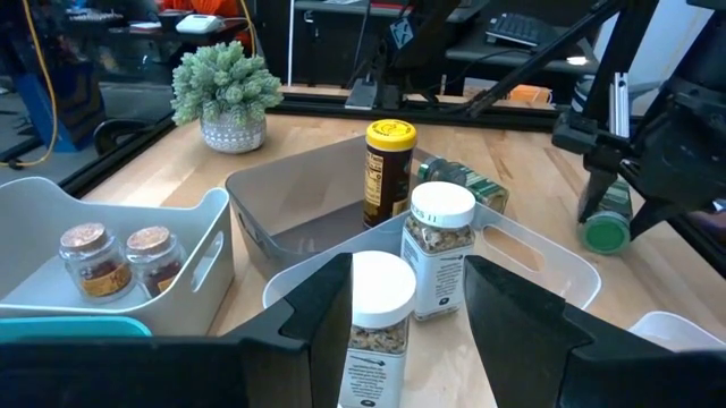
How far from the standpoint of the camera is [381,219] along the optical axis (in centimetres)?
38.4

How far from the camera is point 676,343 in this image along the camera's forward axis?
0.768 feet

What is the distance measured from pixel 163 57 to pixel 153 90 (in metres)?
0.314

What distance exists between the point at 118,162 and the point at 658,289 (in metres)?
0.652

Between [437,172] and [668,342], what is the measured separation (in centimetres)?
22.8

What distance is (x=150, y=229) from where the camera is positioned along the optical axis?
295mm

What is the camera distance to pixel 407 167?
1.172 feet

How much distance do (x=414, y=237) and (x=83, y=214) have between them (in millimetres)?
303

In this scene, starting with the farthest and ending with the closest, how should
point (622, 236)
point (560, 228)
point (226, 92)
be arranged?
1. point (226, 92)
2. point (560, 228)
3. point (622, 236)

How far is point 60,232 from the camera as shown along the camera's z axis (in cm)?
34.1

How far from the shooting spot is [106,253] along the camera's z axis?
29.5 centimetres

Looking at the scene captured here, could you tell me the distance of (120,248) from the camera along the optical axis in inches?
12.40

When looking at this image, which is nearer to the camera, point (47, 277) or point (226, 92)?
point (47, 277)

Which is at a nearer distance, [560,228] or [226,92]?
[560,228]

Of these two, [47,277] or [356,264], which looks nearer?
[356,264]

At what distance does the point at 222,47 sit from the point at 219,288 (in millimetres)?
351

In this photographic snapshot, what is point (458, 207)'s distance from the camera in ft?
0.822

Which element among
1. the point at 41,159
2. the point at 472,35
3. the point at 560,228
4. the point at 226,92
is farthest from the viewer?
the point at 41,159

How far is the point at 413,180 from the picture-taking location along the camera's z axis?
40.8 centimetres

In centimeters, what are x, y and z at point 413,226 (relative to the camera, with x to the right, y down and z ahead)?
(3.4, 1.3, 26.6)

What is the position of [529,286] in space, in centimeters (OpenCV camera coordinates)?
(3.7, 1.8, 8.3)

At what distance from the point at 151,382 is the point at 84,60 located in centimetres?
309.8

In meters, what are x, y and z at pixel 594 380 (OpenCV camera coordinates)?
(0.033, 0.025, 0.052)
